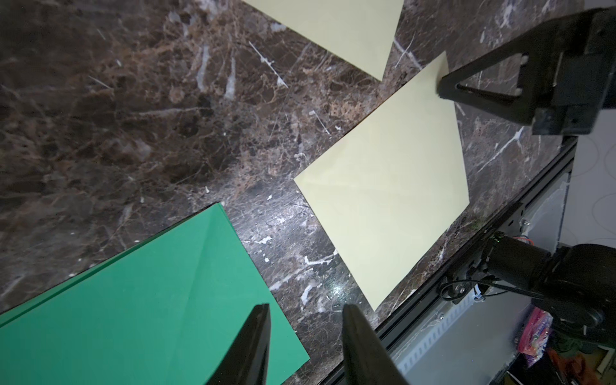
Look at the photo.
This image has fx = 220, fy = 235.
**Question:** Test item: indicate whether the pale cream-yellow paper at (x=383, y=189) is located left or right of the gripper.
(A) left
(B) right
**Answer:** B

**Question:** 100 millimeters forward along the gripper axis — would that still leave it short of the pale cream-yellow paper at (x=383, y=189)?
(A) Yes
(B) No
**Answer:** A

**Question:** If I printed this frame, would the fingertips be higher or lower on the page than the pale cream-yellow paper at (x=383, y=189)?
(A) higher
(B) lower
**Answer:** B

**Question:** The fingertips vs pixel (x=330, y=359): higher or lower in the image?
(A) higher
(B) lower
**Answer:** A

